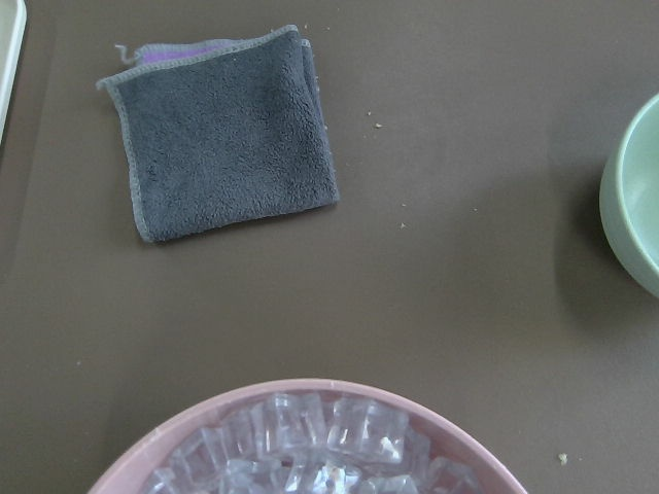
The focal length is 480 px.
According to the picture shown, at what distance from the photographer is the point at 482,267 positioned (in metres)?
0.288

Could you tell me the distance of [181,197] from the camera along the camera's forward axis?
0.287 meters

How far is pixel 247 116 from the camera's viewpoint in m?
0.302

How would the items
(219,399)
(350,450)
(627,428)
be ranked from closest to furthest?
(219,399) → (350,450) → (627,428)

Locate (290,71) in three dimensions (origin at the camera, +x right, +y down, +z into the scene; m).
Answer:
(-0.025, -0.109, 0.299)

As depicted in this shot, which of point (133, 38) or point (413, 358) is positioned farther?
point (133, 38)

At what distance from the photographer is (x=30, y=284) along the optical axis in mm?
291

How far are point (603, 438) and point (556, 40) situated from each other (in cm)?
25.3

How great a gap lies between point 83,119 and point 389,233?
0.214m

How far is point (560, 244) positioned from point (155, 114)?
264mm

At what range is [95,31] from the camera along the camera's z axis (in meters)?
0.328

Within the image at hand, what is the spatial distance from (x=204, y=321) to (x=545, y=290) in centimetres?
20.4

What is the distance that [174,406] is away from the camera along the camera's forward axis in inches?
10.78

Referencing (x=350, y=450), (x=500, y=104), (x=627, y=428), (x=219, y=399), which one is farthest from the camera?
(x=500, y=104)

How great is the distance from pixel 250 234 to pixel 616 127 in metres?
0.243

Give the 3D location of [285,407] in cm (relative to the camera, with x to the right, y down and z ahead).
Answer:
(-2.0, 7.0, 20.6)

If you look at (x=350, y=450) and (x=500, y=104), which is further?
(x=500, y=104)

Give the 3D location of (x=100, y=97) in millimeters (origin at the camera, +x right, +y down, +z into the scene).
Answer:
(-154, -99, 317)

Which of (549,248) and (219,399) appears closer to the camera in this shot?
(219,399)

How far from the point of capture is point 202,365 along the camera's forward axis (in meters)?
0.278

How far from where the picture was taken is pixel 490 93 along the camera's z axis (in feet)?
1.026

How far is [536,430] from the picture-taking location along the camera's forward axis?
0.267 meters

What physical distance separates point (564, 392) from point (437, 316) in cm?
8.3
